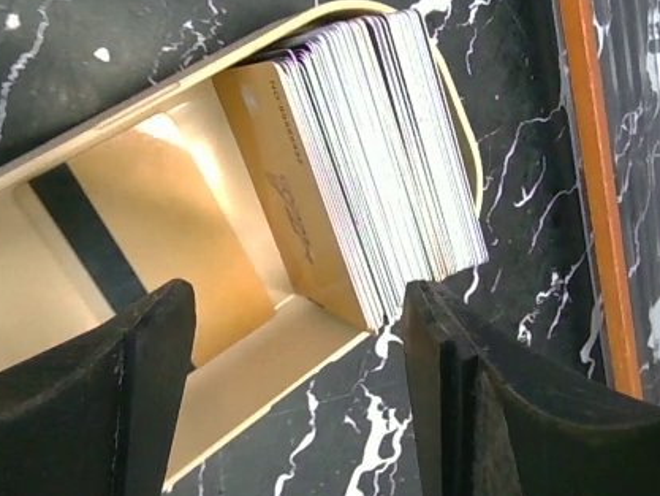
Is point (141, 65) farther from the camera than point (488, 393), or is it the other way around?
Point (141, 65) is farther.
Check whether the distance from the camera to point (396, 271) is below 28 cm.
yes
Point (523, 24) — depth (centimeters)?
Close to 26.9 cm.
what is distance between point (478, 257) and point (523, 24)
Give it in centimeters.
Around 12.6 cm.
